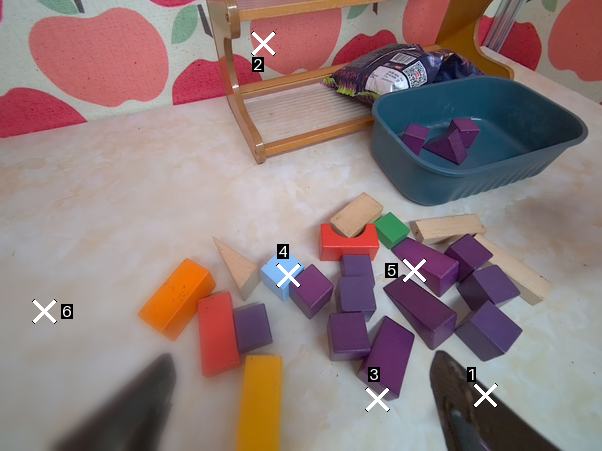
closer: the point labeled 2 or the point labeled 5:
the point labeled 5
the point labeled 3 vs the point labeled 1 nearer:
the point labeled 1
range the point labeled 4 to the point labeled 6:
23.4cm
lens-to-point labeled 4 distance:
23.2cm
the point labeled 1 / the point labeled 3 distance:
15.9cm
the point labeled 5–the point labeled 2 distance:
46.6cm
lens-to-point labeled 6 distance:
24.0cm
